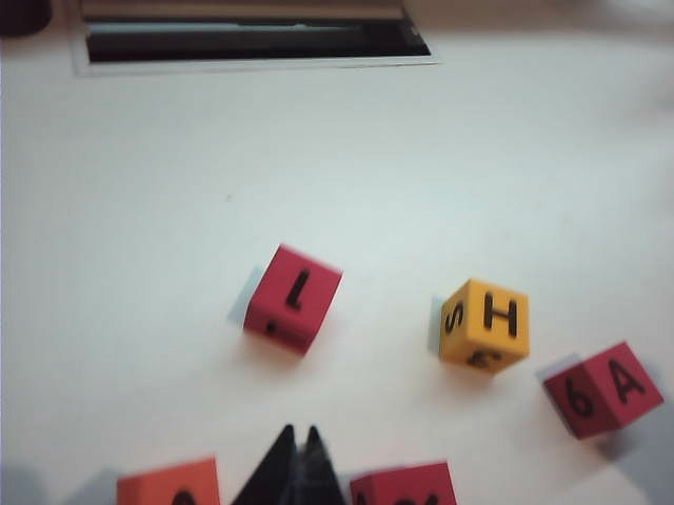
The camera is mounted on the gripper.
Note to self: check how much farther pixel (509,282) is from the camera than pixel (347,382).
8.4 cm
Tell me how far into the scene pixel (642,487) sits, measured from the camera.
37.3 cm
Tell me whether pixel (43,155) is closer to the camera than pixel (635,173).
yes
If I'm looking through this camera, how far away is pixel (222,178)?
42.4 cm
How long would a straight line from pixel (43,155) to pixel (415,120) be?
35.5 cm
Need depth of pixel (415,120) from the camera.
52.4 cm
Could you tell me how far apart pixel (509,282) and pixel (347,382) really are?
18.6 cm
